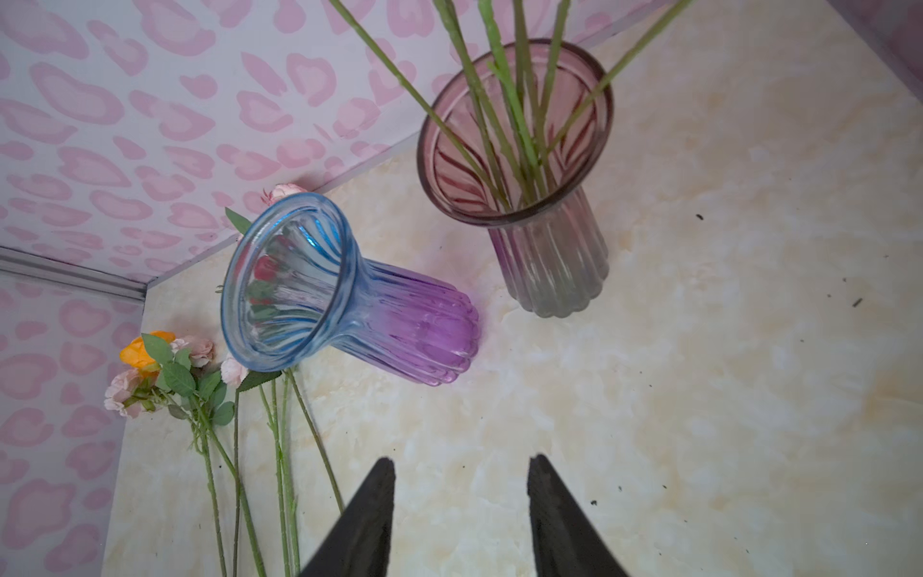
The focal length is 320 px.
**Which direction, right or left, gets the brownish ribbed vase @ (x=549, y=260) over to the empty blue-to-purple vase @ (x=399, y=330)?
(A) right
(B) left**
B

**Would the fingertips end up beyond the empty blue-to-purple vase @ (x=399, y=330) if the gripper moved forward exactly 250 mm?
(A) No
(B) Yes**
B

